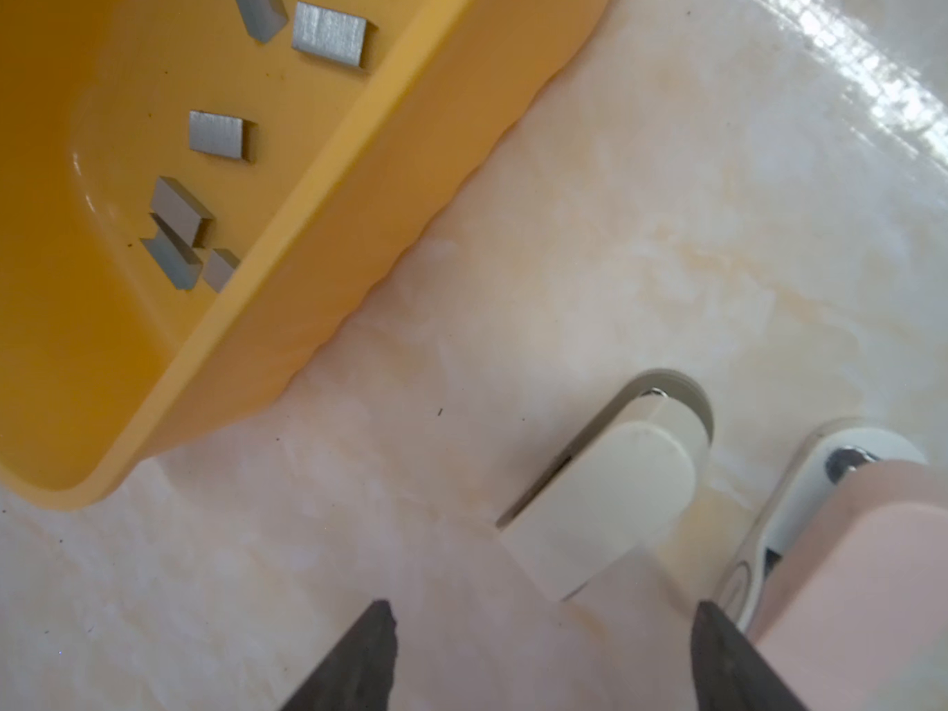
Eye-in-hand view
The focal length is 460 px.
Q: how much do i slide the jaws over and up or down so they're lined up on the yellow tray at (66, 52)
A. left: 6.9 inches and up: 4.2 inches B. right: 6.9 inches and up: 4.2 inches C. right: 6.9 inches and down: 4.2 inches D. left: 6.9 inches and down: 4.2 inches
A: A
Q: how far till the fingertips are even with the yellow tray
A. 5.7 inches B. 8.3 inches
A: A
